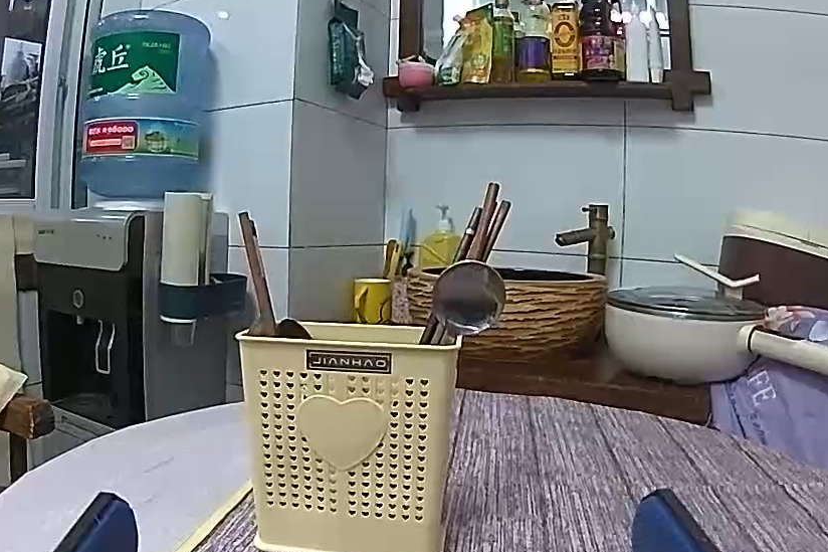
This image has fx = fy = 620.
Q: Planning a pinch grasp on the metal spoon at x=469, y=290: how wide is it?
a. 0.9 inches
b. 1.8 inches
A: b. 1.8 inches
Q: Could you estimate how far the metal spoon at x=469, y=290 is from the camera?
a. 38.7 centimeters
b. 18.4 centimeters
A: a. 38.7 centimeters
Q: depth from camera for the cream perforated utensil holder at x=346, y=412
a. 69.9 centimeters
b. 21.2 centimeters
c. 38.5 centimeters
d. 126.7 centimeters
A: c. 38.5 centimeters
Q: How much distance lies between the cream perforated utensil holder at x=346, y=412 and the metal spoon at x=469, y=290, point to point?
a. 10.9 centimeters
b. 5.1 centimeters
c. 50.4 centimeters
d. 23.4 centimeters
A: a. 10.9 centimeters
